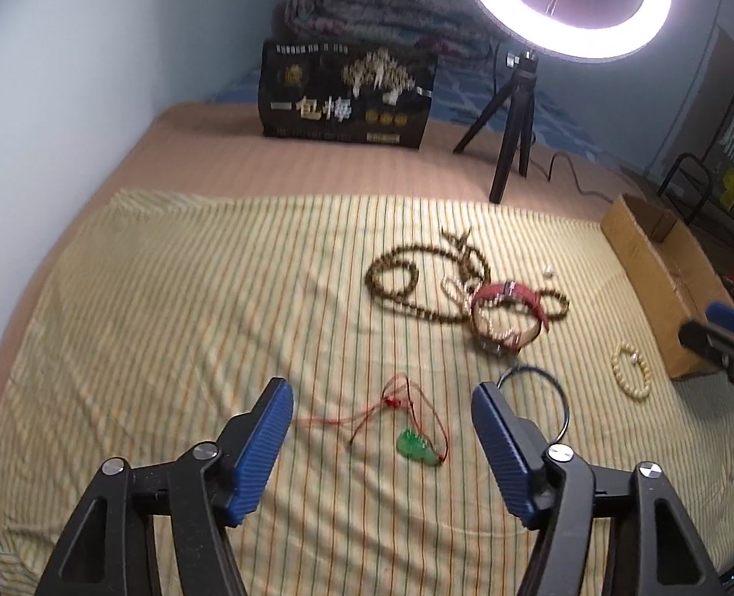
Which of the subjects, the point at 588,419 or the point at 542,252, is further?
the point at 542,252

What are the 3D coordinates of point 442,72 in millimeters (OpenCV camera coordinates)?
(236, -726, 881)

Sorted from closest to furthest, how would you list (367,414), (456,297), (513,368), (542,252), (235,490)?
(235,490), (367,414), (513,368), (456,297), (542,252)

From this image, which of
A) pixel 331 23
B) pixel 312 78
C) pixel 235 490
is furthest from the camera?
pixel 331 23

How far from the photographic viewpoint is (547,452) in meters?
0.07

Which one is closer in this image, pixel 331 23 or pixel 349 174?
pixel 349 174

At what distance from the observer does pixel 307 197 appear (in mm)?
346

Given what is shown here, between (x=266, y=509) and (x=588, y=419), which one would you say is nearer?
(x=266, y=509)

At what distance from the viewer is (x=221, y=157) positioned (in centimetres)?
39.2

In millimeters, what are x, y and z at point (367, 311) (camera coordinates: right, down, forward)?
(0, 11, 268)

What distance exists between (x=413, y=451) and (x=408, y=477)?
0.060 ft

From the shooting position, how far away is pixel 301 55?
0.35m

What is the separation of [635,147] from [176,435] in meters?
2.41

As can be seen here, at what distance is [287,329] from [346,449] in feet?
0.33

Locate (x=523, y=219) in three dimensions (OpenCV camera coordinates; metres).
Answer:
(0.195, -0.099, 0.379)

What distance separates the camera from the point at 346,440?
0.671 feet

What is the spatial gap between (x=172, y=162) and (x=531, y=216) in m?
0.48

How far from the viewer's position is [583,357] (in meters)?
0.26

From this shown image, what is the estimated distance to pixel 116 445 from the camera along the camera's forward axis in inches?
6.84

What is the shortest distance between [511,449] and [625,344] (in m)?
0.30

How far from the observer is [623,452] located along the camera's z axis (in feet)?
0.66

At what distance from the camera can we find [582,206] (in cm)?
43.4

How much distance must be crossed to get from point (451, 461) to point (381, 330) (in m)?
0.11
